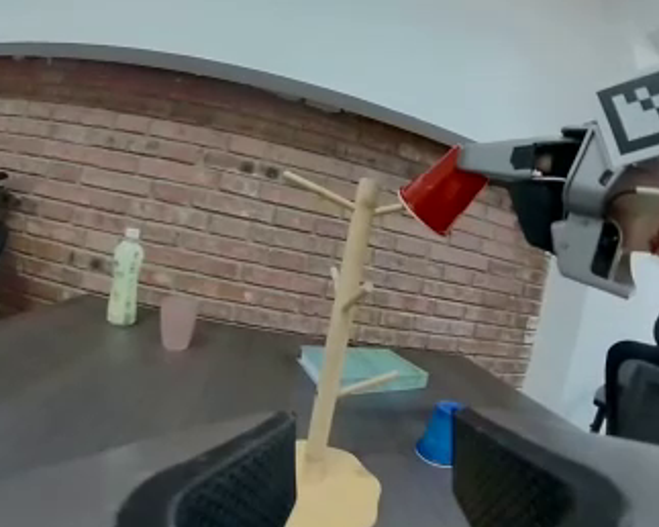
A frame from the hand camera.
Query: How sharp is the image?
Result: The image is slightly soft and blurry, but the main objects are clear.
Query: Estimate how far the blue cup near (439, 434) lies from the red cup near (439, 188) in the physical scene. A rough figure will do.
Result: 13 inches
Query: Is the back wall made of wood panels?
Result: No, it's brick
Query: Estimate the camera's range to the tree near (337, 348). A rough figure will do.
Result: 12 inches
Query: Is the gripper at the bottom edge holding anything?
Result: No, nothing
